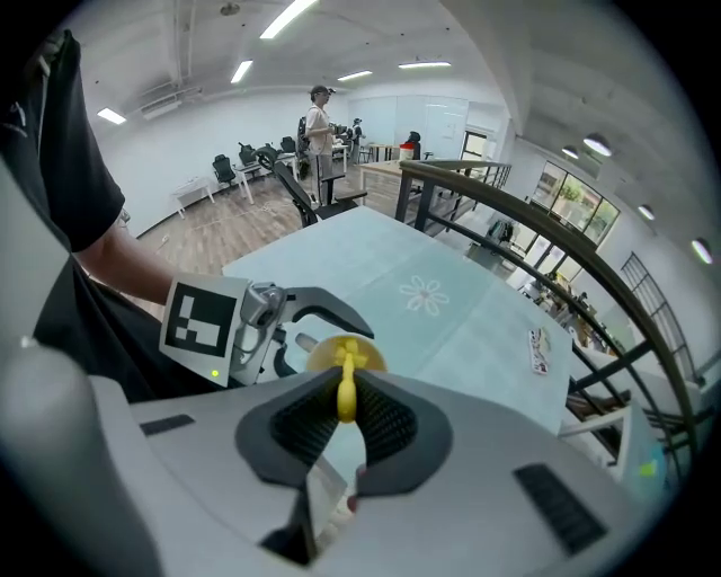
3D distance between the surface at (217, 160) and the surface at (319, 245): 211.8 in
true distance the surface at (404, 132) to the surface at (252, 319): 224.9 in
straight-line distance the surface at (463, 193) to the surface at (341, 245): 23.3 in
